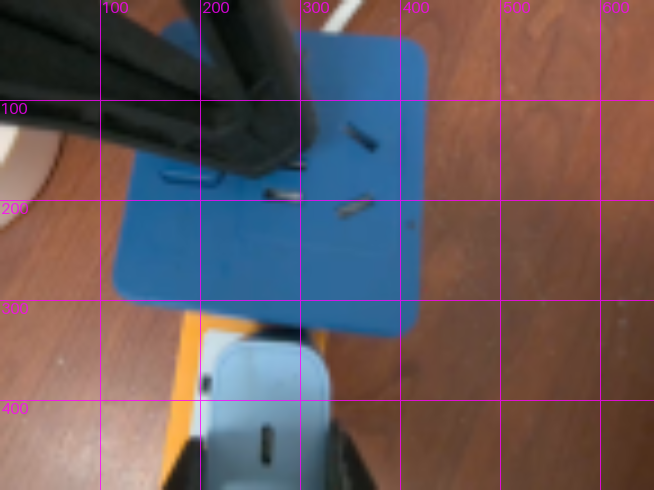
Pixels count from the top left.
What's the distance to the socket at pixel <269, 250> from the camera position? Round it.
It's 0.08 metres away.
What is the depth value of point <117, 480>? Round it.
The camera is 0.15 metres from point <117, 480>.
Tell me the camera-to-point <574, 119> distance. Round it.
Depth: 0.20 metres.
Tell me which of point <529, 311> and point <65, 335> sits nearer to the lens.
I'd say point <65, 335>.
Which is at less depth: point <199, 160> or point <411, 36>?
Point <199, 160> is in front.
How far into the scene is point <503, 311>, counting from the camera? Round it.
Point <503, 311> sits about 0.18 metres away.
